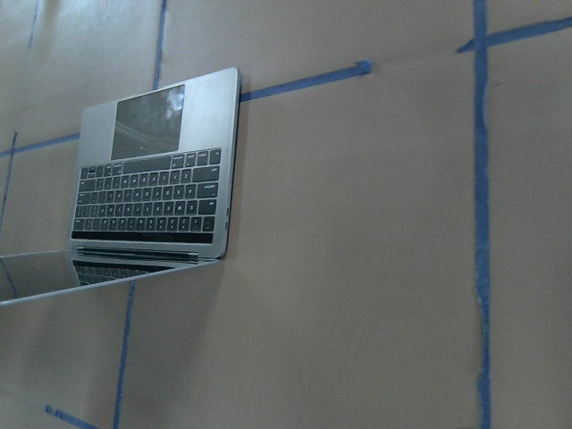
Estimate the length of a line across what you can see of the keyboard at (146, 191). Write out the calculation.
Real size ≈ 10.4 cm
Opposite edges: (145, 240), (147, 158)
Size in the image = √((147 − 145)² + (240 − 158)²) = 82 px
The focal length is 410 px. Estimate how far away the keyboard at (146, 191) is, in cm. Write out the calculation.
Depth = focal length × real size ÷ size in the image = 410 × 10.4 ÷ 82 = 52.0 cm
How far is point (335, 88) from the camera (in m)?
0.390
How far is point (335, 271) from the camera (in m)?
0.360
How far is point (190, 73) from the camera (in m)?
0.513
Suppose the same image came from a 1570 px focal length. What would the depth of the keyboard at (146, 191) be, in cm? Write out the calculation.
Depth = focal length × real size ÷ size in the image = 1570 × 10.4 ÷ 82 = 199.1 cm
